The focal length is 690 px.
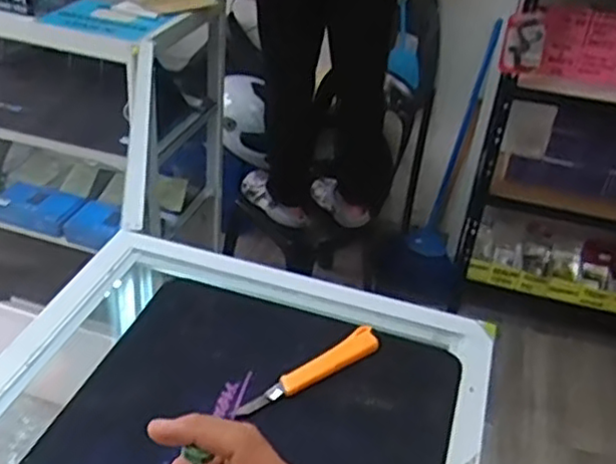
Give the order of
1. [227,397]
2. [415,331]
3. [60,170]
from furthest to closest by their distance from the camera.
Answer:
1. [60,170]
2. [415,331]
3. [227,397]

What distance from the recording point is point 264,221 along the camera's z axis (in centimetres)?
203.7

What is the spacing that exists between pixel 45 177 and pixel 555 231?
151.9 cm

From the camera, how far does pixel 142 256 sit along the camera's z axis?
2.391 ft

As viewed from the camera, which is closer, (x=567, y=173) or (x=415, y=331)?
(x=415, y=331)

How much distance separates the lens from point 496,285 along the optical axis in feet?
7.165

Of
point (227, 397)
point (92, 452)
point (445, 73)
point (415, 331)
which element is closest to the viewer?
point (92, 452)

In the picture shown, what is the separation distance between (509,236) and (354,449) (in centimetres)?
184.9

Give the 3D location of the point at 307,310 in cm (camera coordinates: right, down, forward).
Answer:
(-0.1, 7.9, 69.7)

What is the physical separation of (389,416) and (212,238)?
4.544ft

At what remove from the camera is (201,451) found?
349 millimetres

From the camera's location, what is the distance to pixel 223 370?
0.601 meters

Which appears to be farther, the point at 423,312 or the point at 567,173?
the point at 567,173

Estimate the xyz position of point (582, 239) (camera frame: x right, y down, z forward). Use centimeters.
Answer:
(85.8, 2.3, 217.7)

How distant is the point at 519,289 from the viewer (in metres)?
2.163

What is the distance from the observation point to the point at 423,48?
236.4 cm

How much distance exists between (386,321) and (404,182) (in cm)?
174.3

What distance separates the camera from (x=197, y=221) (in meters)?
1.909

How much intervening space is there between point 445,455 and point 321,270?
2.010 m

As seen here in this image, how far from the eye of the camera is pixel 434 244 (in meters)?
2.457

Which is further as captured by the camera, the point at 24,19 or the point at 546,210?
the point at 546,210

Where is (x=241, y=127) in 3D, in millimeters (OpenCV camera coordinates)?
(-226, -355, 2340)

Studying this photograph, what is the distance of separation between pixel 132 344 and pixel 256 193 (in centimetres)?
146.2
